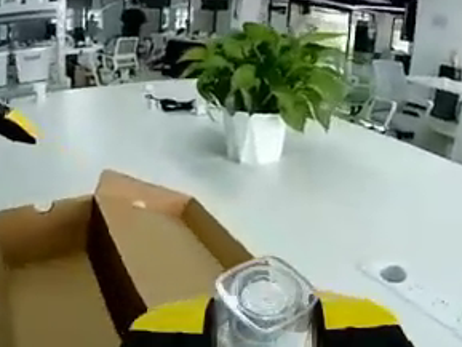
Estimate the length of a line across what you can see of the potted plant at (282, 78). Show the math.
Actual span ≈ 28.4 cm
Endpoints: (224, 110), (335, 49)
Span in pixels = √((335 − 224)² + (110 − 49)²) = 127 px
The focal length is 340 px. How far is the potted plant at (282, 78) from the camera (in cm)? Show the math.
Distance from the camera = focal length × actual span ÷ span in pixels = 340 × 28.4 ÷ 127 = 76.0 cm
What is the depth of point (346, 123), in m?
1.185
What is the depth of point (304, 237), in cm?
51.8
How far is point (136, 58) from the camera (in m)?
5.633
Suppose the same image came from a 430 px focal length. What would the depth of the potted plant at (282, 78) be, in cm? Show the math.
Distance from the camera = focal length × actual span ÷ span in pixels = 430 × 28.4 ÷ 127 = 96.2 cm
